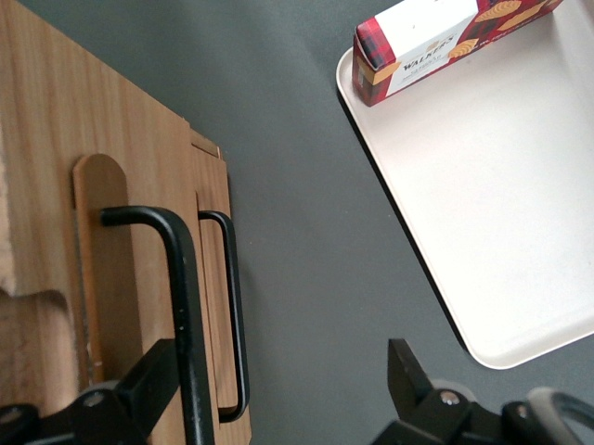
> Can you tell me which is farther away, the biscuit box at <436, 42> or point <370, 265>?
point <370, 265>
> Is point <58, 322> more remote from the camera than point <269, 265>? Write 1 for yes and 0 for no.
0
